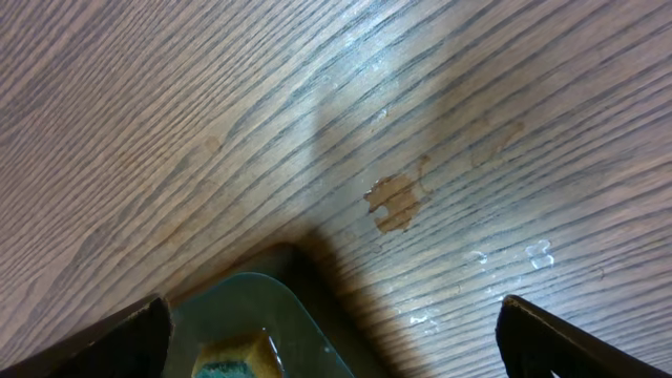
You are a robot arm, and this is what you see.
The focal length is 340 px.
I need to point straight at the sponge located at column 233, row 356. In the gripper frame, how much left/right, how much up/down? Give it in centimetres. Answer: 6.3 centimetres to the left / 11.5 centimetres down
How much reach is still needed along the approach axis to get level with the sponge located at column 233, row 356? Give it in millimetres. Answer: 79 millimetres
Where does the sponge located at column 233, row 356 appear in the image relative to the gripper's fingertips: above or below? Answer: below
